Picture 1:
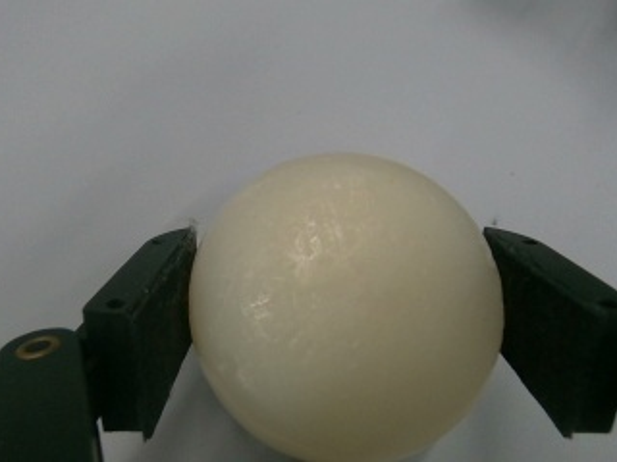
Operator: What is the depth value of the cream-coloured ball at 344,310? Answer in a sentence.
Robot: I'd estimate 7.1 cm.
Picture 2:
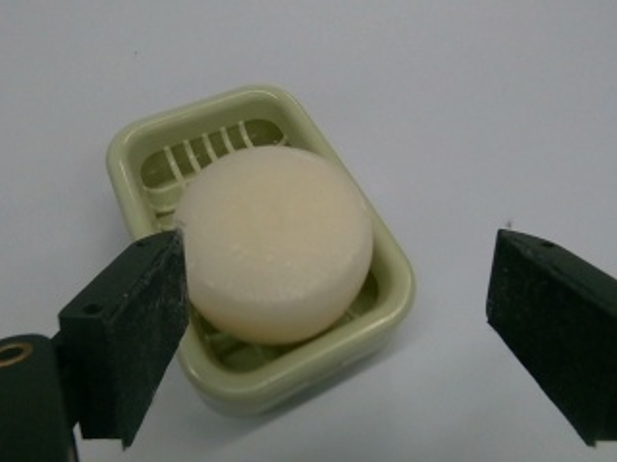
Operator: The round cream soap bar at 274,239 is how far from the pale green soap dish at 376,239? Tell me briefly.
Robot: Estimated: 4.0 cm.
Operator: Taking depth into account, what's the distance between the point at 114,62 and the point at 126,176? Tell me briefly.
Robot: Close to 11.2 cm.
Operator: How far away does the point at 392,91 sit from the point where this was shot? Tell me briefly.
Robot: Maybe 23.8 cm.
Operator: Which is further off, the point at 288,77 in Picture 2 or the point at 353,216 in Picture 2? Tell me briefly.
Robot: Farther: the point at 288,77 in Picture 2
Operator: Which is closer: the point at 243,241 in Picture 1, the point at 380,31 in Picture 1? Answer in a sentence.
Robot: The point at 243,241 in Picture 1 is the nearer one.
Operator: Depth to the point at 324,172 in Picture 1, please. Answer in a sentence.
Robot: The camera is 8.3 cm from the point at 324,172 in Picture 1.
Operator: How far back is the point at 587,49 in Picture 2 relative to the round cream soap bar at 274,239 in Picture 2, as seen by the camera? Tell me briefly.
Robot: Roughly 13.5 cm.
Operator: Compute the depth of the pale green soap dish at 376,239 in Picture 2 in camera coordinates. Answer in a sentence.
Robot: It's roughly 15.3 cm from the lens.
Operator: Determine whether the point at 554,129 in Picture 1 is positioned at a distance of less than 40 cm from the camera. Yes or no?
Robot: Yes.
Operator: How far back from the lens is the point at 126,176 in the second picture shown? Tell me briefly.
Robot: Approximately 15.9 cm.
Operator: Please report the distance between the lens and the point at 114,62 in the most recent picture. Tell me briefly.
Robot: Estimated at 23.3 cm.
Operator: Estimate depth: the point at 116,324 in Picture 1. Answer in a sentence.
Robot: I'd estimate 6.5 cm.
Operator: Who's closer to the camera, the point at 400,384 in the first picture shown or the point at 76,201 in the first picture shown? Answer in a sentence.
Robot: The point at 400,384 in the first picture shown is nearer the lens.
